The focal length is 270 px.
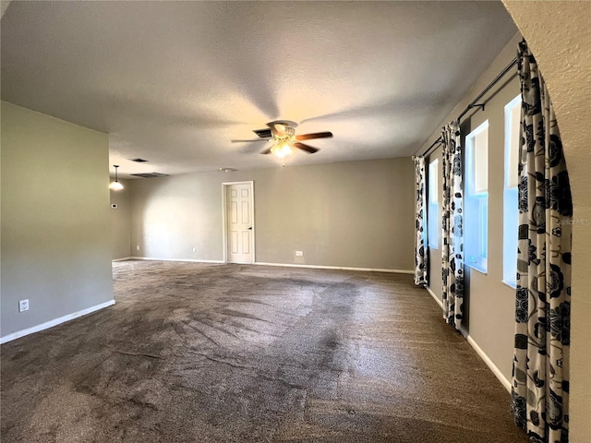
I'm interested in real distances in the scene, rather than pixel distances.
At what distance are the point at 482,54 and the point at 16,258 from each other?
15.3 feet

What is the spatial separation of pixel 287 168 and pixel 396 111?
3.73m

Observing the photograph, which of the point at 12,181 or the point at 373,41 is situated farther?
the point at 12,181

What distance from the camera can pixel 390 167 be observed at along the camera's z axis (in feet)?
19.1

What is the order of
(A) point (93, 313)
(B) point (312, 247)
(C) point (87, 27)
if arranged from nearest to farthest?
(C) point (87, 27), (A) point (93, 313), (B) point (312, 247)

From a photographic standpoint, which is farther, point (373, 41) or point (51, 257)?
point (51, 257)

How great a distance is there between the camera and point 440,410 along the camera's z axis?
1.71 m

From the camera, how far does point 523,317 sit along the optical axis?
1.50 meters

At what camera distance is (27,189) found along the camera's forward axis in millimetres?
2939

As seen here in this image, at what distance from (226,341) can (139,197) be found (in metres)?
6.88

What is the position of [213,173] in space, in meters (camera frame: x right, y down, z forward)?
(-2.17, -1.26, 7.22)

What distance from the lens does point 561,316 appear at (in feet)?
4.00

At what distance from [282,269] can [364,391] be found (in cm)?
448

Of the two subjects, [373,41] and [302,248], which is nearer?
[373,41]

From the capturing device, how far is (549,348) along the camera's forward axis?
127 centimetres

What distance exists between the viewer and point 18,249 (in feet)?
9.34

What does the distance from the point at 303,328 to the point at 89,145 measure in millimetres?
3620

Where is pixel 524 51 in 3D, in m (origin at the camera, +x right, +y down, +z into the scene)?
(1.26, -0.93, 1.49)

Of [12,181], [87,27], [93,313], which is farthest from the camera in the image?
[93,313]

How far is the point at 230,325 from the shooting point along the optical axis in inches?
121

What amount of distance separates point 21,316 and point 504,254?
4.57m

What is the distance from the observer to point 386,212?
19.3 ft

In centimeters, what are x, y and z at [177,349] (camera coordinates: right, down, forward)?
(-109, 119, 253)
